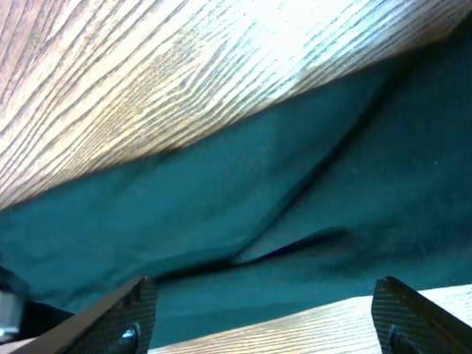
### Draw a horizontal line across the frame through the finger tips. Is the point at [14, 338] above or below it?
below

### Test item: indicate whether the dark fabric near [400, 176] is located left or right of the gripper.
right

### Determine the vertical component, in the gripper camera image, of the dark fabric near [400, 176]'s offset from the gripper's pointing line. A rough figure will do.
3 millimeters up

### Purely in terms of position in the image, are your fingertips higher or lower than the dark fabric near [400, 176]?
lower

